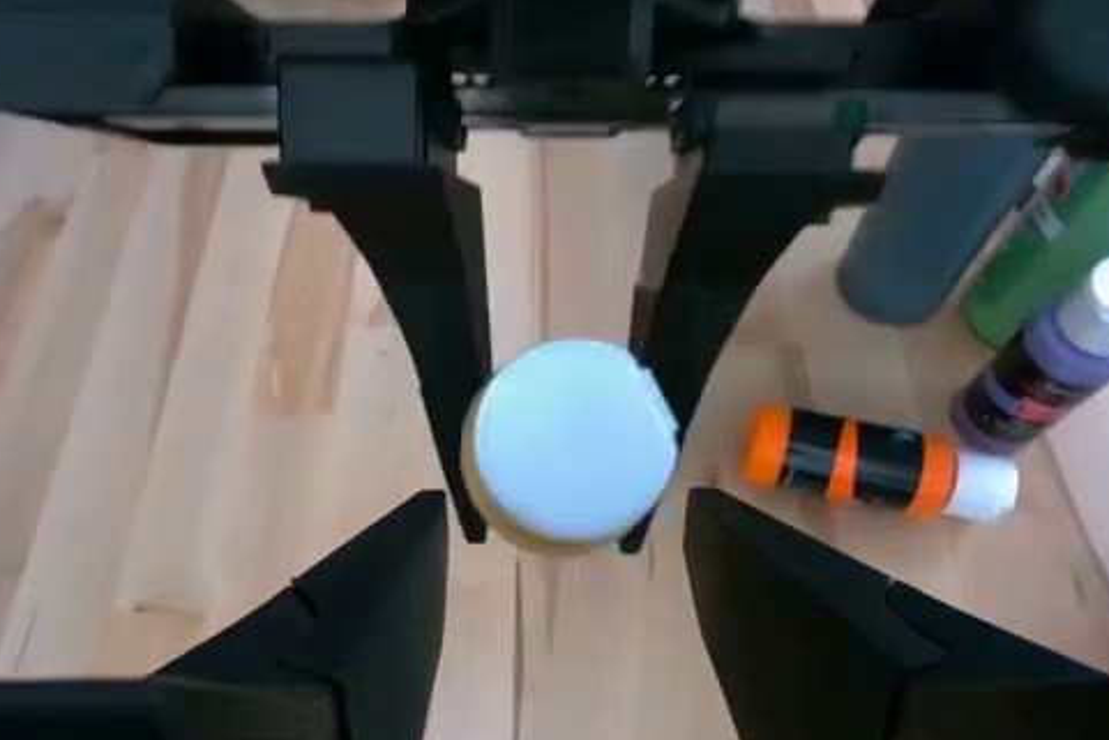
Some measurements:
Input: Looking at the picture, what's the actual width of the orange bottle at column 863, row 457, in m?
Output: 0.032
Input: How much is the distance from the white cap at column 575, row 441 to the purple bottle at column 1057, row 360, in m?
Output: 0.244
Input: Give me the range from the camera to the purple bottle at column 1057, row 360. [m]
Output: 0.258
Input: I want the one farther from the camera, the white cap or the orange bottle at column 863, row 457.
Output: orange bottle
